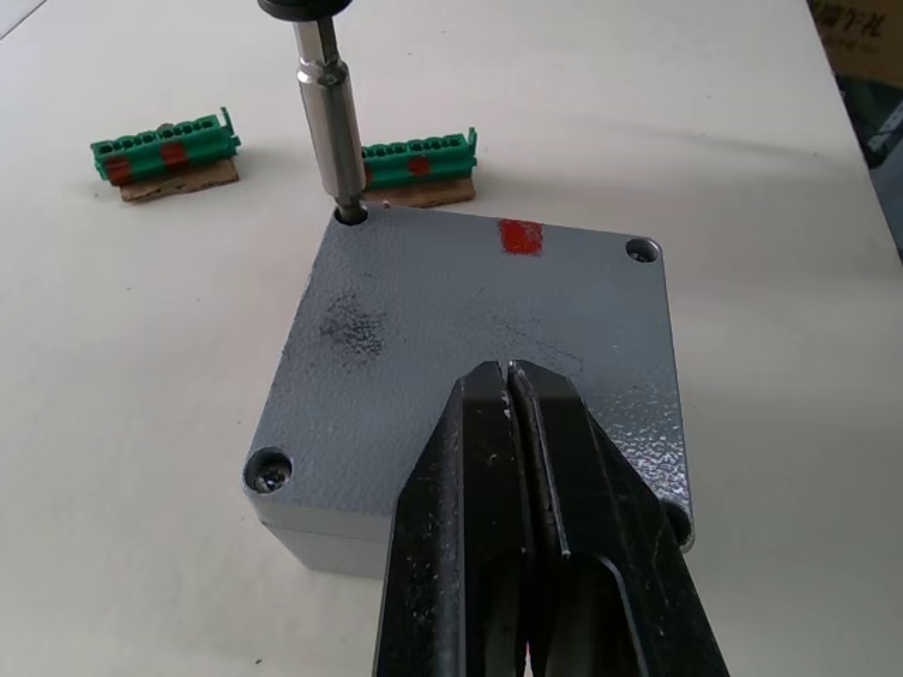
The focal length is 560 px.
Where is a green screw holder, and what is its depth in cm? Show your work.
Position in the image: (143, 155)
Edges: (97, 167), (233, 130)
Span in the image = √((233 - 97)² + (167 - 130)²) = 141 px
Real span ≈ 4.8 cm
Depth = focal length · real span / span in the image = 560 · 4.8 / 141 = 19.1 cm
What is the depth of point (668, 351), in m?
0.114
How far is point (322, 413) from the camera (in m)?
0.104
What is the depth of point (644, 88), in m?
0.262
